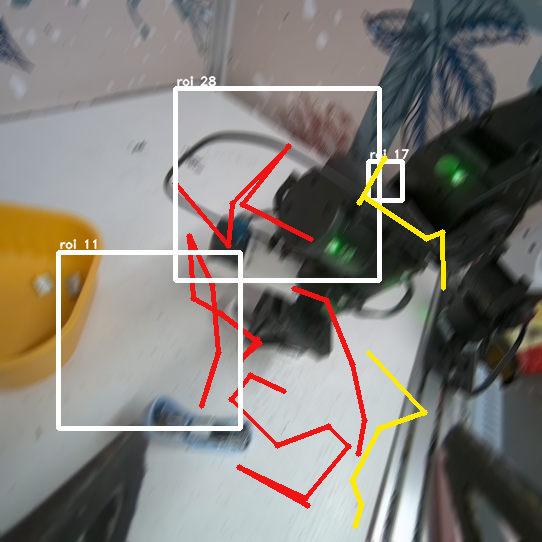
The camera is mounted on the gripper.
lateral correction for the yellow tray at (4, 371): left
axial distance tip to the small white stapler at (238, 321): 23.0 cm
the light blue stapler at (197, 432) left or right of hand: left
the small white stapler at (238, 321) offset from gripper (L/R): left by 6.2 cm
